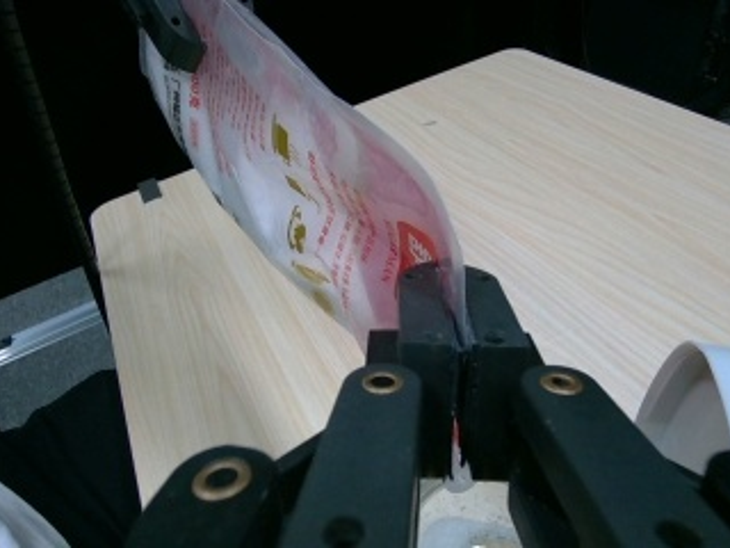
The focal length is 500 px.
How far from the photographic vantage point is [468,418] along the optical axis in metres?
0.08

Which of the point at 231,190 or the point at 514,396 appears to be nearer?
the point at 514,396

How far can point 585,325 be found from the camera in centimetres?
33.1

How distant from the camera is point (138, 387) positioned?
0.37 metres

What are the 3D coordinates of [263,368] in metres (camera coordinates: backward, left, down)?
(-0.357, 0.071, 0.067)

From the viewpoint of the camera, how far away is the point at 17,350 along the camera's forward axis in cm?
125.7

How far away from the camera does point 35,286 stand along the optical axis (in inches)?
56.35

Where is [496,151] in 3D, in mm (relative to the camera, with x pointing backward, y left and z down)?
(-502, -136, -126)

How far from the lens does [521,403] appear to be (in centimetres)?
6.9

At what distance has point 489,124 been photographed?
543 millimetres

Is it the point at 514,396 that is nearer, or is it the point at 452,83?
the point at 514,396

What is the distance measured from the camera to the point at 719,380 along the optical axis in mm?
101

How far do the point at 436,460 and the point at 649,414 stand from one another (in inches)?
4.05

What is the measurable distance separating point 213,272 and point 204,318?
0.05m

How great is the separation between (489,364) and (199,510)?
4.5cm

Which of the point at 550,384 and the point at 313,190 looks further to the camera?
the point at 313,190

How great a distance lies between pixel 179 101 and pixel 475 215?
0.30 meters

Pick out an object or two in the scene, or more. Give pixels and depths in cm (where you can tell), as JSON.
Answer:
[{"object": "lid", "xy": [715, 396]}, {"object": "pouch", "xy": [306, 195], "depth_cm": 16.0}]
